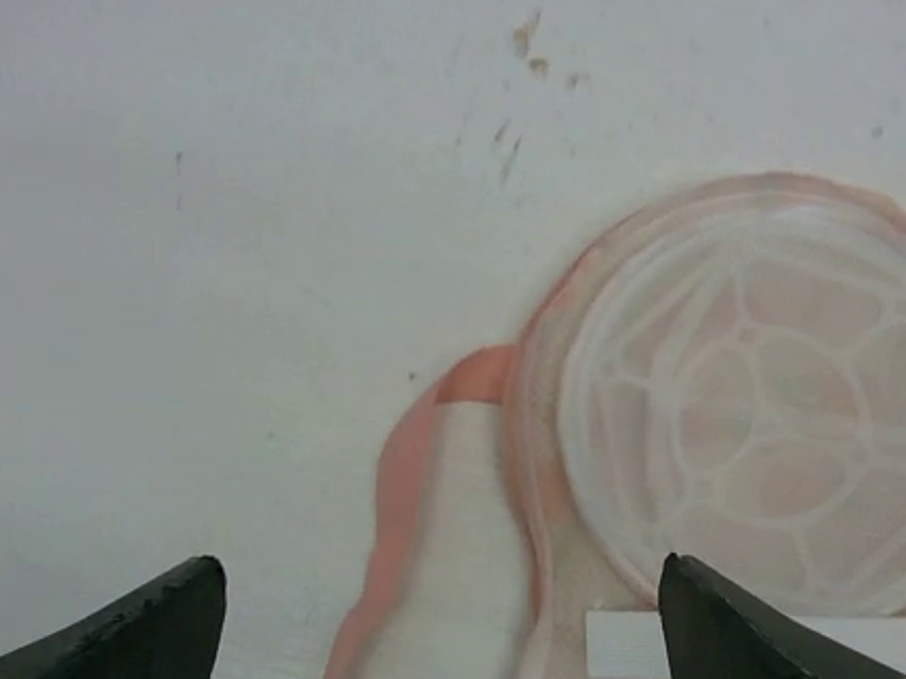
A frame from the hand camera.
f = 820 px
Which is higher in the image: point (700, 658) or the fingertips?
the fingertips

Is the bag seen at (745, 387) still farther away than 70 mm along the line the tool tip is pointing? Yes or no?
yes

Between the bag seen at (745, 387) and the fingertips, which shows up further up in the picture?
the bag seen at (745, 387)

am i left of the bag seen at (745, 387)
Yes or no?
yes

